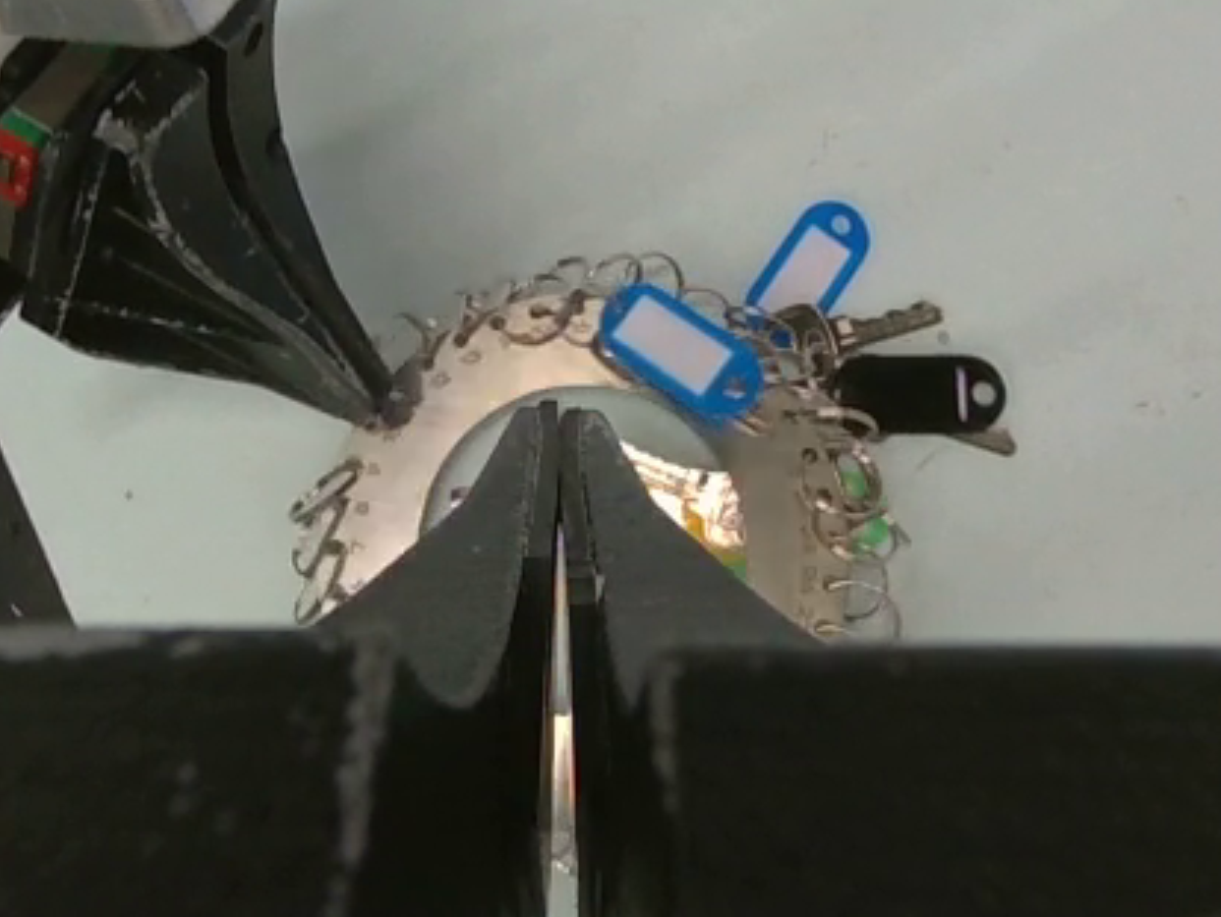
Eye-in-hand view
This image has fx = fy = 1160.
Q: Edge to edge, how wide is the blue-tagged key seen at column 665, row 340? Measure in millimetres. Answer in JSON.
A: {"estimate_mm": 24}
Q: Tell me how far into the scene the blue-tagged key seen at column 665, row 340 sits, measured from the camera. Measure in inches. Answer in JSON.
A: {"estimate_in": 12}
